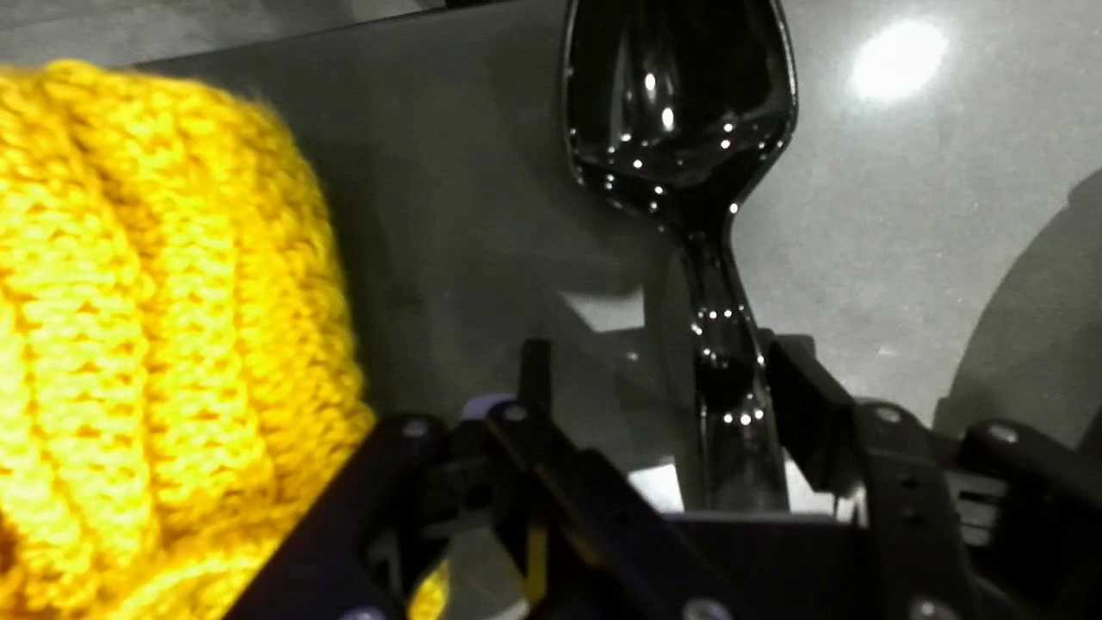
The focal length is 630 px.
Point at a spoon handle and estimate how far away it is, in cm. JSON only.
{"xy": [740, 446], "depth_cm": 15.5}
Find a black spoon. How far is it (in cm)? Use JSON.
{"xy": [678, 70], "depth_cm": 14.6}
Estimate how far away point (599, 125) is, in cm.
15.1
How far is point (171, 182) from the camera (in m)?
0.138
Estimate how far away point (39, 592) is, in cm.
14.3
